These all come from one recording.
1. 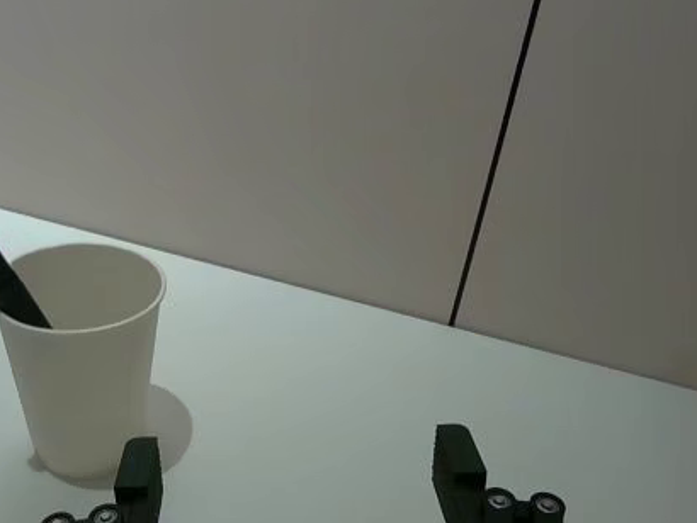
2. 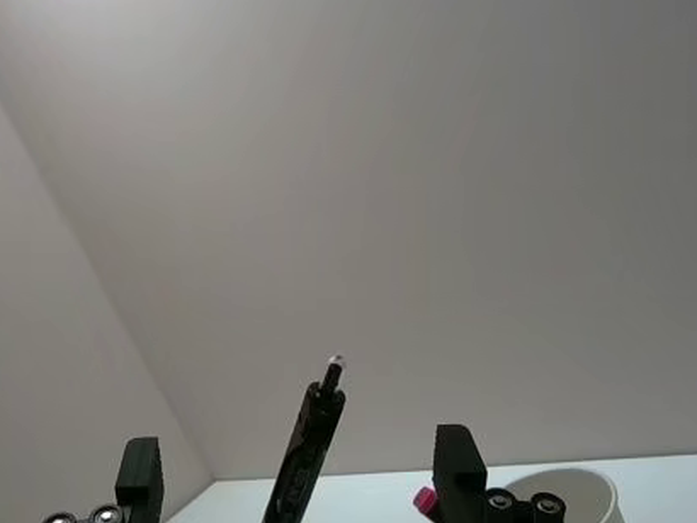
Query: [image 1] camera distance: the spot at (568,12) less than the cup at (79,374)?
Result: No.
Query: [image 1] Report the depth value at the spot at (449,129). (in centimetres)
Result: 48.9 cm.
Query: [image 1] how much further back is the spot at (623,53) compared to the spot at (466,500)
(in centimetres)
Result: 28.0 cm.
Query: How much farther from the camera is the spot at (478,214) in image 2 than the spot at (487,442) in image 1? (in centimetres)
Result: 12.9 cm.
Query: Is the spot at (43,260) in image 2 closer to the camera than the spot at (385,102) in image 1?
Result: No.
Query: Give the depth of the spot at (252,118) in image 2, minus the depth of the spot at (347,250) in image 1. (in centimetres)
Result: 11.7 cm.
